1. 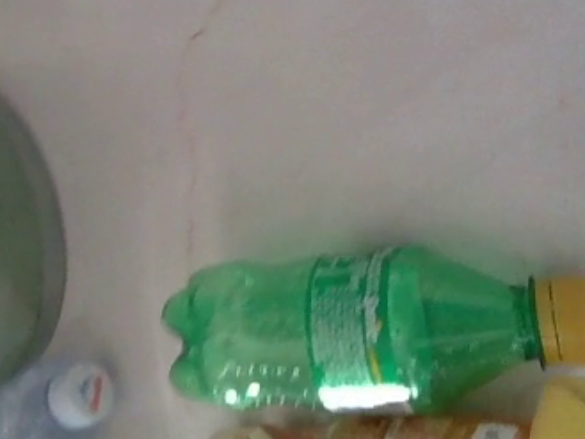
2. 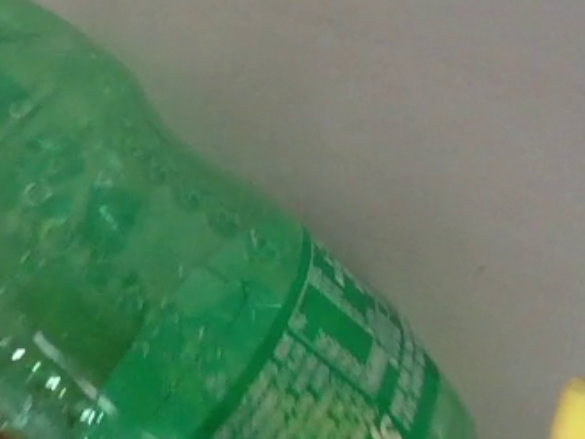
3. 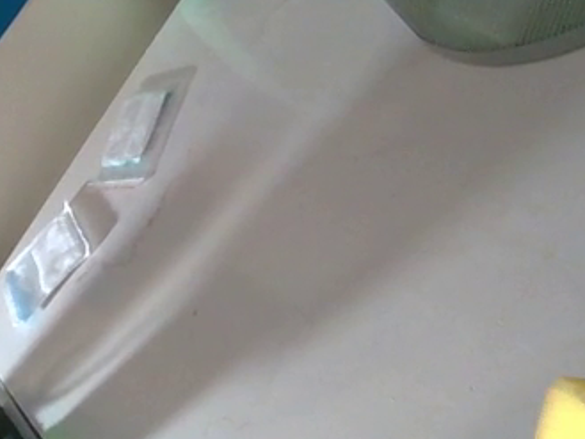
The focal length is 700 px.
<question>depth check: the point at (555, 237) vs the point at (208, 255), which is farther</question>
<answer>the point at (208, 255)</answer>
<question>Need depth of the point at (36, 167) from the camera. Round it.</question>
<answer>approx. 79 centimeters</answer>
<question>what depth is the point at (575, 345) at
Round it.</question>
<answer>approx. 35 centimeters</answer>
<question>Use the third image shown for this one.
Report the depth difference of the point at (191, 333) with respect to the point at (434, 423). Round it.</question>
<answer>approx. 13 centimeters</answer>
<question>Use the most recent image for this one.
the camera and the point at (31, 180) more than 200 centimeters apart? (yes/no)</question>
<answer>no</answer>
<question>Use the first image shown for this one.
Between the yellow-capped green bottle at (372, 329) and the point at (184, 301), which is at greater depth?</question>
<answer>the point at (184, 301)</answer>
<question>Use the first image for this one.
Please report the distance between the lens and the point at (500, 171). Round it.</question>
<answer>approx. 28 centimeters</answer>
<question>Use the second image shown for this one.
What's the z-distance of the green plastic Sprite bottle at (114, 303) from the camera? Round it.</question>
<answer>approx. 10 centimeters</answer>
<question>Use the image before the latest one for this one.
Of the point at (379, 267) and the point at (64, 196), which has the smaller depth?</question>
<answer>the point at (64, 196)</answer>
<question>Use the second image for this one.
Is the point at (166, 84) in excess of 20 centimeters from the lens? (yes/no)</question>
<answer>no</answer>
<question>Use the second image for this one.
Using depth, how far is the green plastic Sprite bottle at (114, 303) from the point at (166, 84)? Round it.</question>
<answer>approx. 7 centimeters</answer>
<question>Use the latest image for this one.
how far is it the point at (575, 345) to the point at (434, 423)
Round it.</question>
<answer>approx. 8 centimeters</answer>
